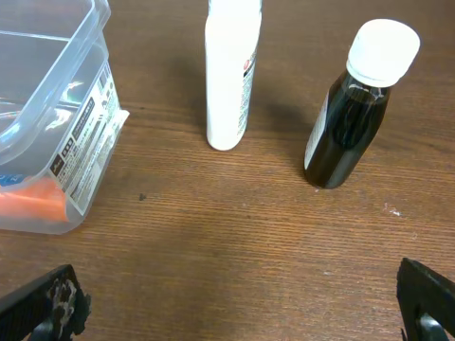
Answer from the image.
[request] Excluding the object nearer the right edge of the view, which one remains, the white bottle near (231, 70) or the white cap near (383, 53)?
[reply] The white bottle
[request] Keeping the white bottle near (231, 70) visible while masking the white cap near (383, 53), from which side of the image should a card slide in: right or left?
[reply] Right
